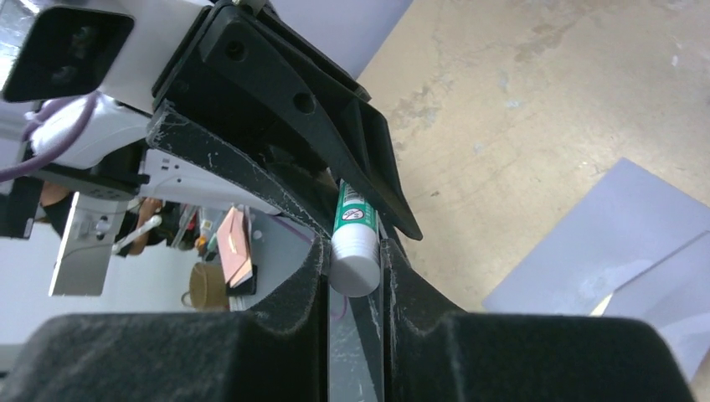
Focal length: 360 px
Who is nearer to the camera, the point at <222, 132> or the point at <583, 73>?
the point at <222, 132>

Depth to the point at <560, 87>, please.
41.7 cm

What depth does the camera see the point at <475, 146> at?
49.4 cm

